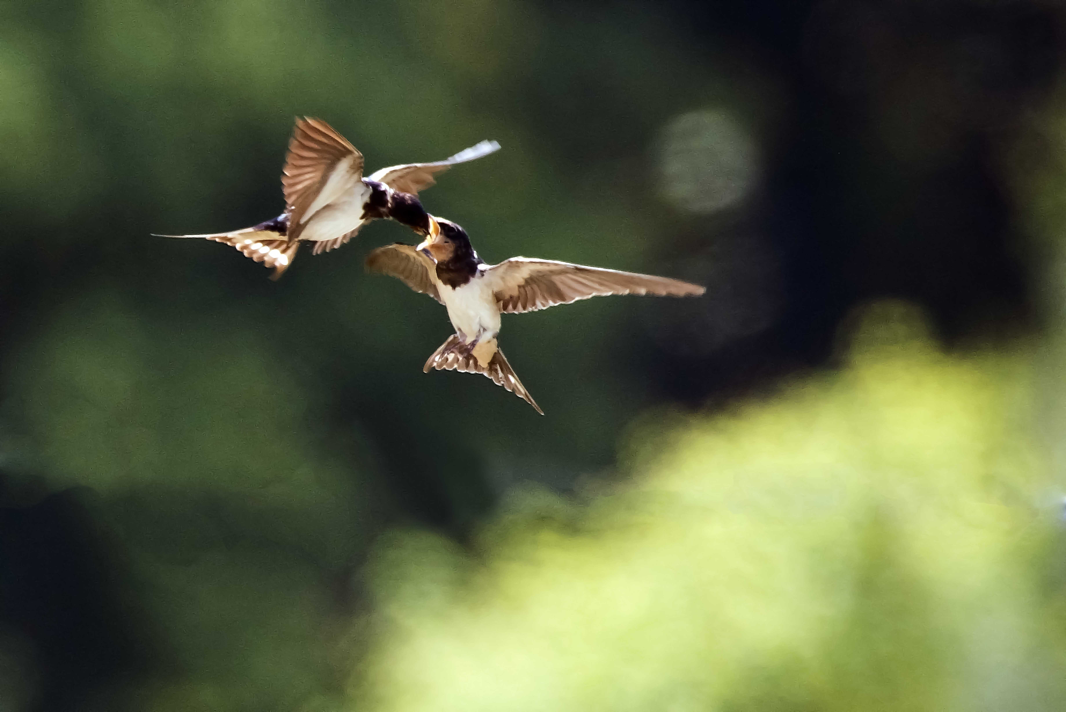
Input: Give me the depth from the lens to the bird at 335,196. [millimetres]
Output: 769 millimetres
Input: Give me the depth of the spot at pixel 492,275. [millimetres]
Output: 894 millimetres
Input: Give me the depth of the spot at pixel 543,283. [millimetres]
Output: 898 millimetres
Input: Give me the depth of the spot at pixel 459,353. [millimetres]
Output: 939 millimetres
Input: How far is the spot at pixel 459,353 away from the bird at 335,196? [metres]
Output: 0.204 metres
